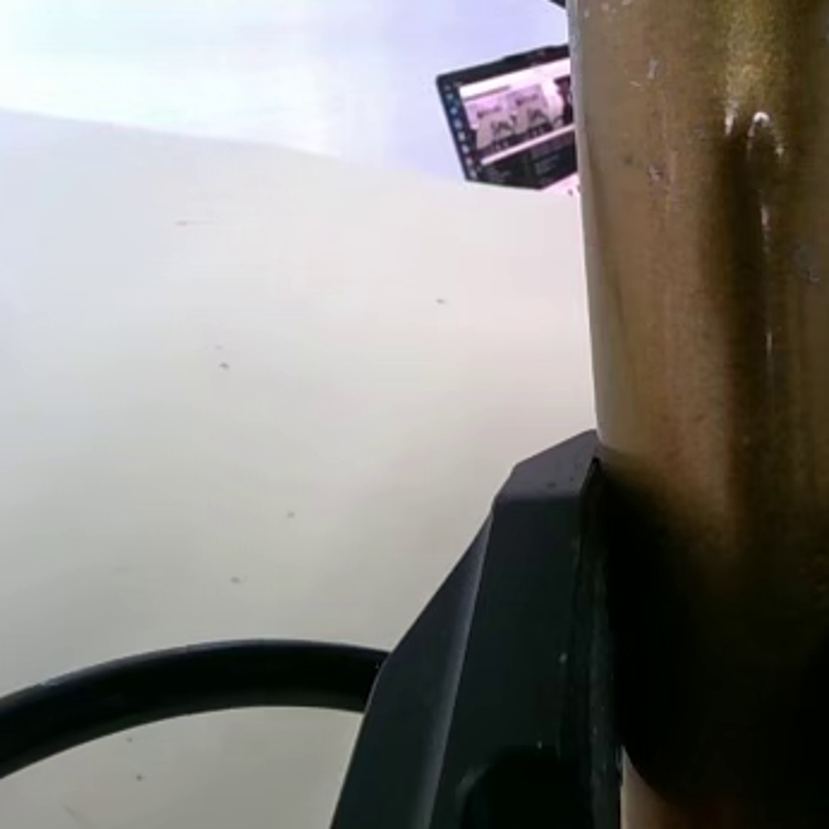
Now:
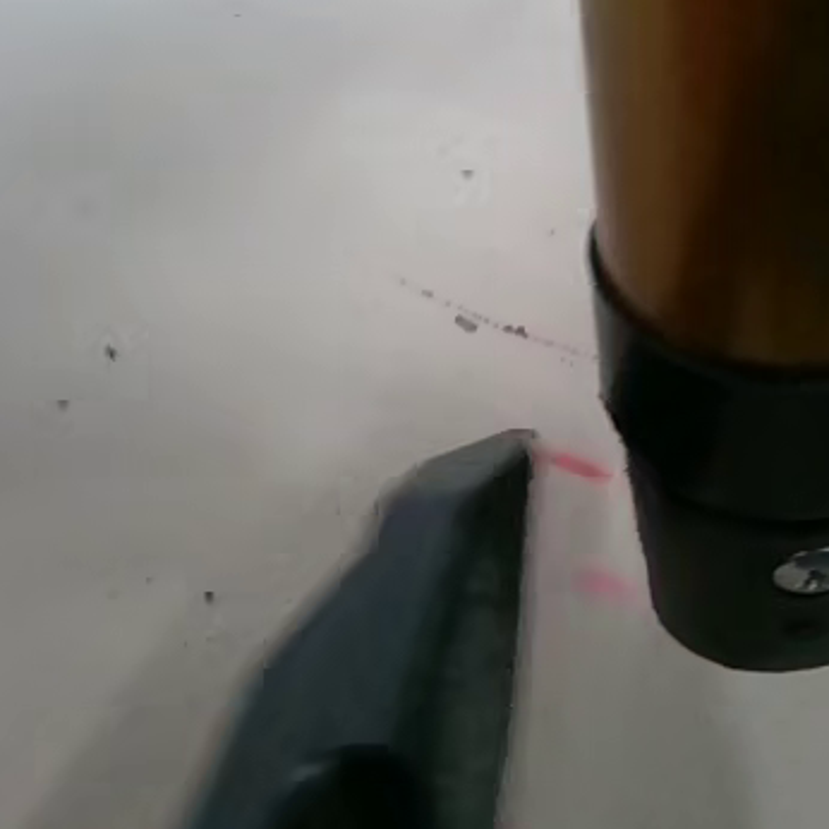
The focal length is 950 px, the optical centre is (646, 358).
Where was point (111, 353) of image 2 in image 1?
out of view
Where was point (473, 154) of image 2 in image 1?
hidden
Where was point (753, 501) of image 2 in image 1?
on the gripper
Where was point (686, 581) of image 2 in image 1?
on the gripper
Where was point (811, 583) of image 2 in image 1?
out of view
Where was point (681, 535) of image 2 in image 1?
on the gripper
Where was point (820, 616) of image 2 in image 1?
on the gripper
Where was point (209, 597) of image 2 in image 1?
out of view
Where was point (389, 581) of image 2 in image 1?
on the gripper
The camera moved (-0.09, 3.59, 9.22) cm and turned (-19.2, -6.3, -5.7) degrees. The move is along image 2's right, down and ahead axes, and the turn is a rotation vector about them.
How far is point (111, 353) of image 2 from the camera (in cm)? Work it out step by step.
Same point in image 1: out of view, so can't triangulate
Depth: about 14.9 cm
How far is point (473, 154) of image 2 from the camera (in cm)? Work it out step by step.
Same point in image 1: hidden, so can't triangulate
Depth: about 19.3 cm
